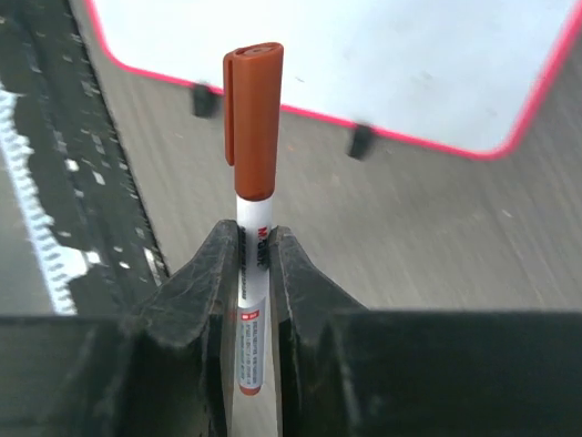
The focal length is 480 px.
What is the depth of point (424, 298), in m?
0.391
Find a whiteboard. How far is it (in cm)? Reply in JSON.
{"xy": [421, 2], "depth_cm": 28.9}
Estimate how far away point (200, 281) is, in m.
0.097
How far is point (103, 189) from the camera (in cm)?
47.0
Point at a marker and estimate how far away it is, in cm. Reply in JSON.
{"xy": [255, 61], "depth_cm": 10.5}
